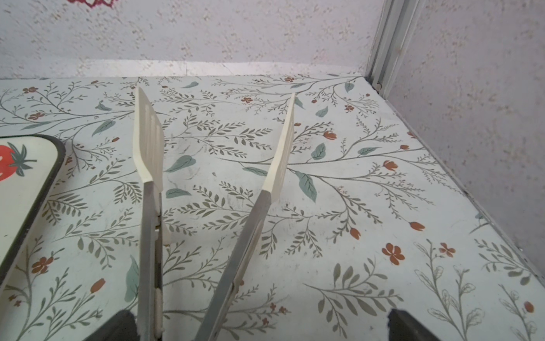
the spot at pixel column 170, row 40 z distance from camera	0.423 metres.
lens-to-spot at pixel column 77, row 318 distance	0.159 metres.
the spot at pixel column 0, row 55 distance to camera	0.394 metres.
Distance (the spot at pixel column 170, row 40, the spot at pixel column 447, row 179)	0.430 metres.
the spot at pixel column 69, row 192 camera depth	0.229 metres.
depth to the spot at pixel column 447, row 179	0.277 metres.
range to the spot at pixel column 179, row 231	0.209 metres.
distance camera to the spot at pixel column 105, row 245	0.196 metres.
